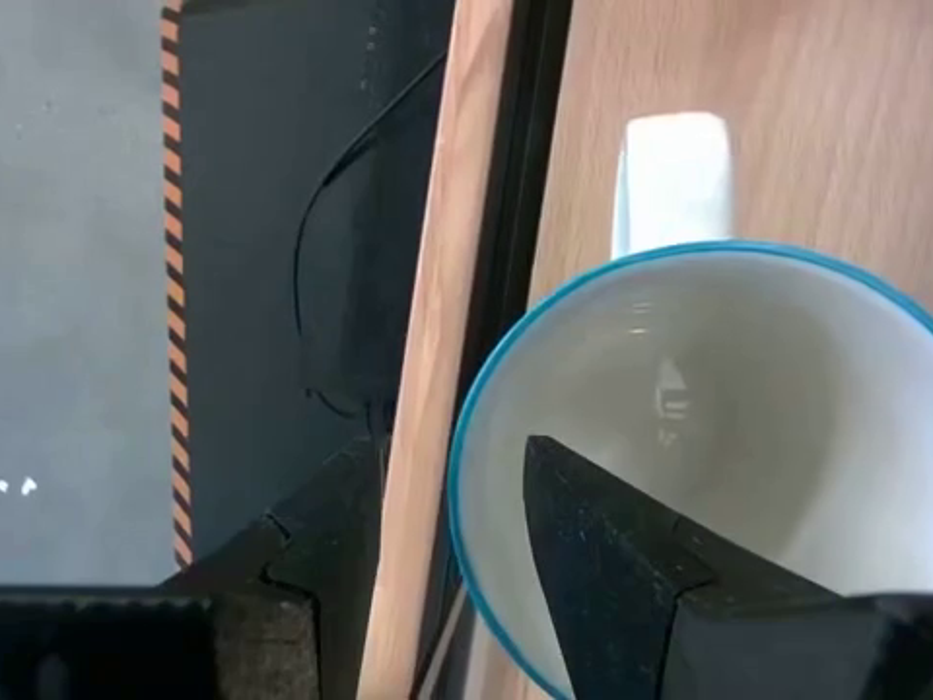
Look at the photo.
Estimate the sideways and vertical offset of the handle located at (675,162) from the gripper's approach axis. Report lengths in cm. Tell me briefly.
The gripper should go 3.7 cm right and 5.0 cm up.
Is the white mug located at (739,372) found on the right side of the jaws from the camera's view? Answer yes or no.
Yes.
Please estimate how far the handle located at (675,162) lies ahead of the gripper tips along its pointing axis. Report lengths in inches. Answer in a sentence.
In the pointing direction, the distance still to close between the jaws and the handle located at (675,162) is 0.7 in.
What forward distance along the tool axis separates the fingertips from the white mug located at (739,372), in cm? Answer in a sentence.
For the fingertips to be even with the white mug located at (739,372), the arm must advance 1.4 cm.
